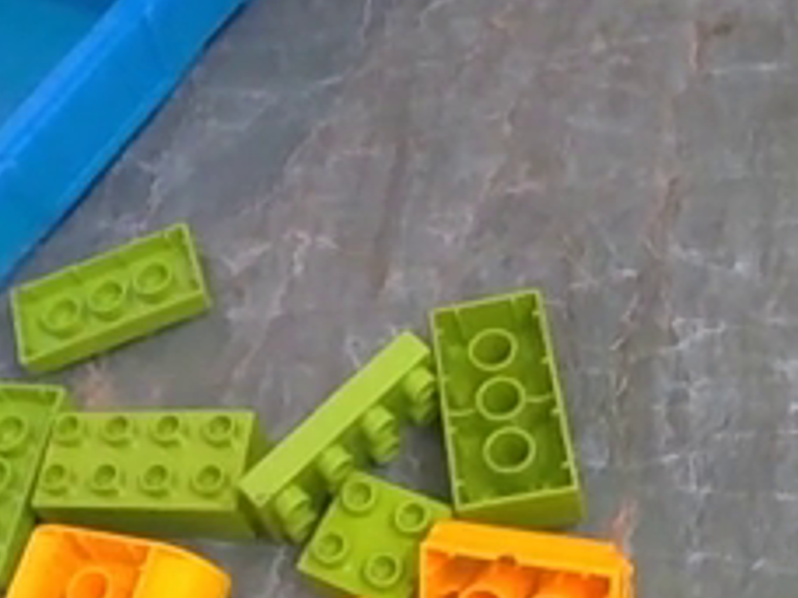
Compared to the green brick at <110, 299>, is the bin at <15, 124> down or up on screen?
Up

Which way sideways should the green brick at <110, 299> move so that it sits halfway across the photo horizontally?
Right

For horizontal centring in the photo, must the bin at <15, 124> travel left or right?
Right

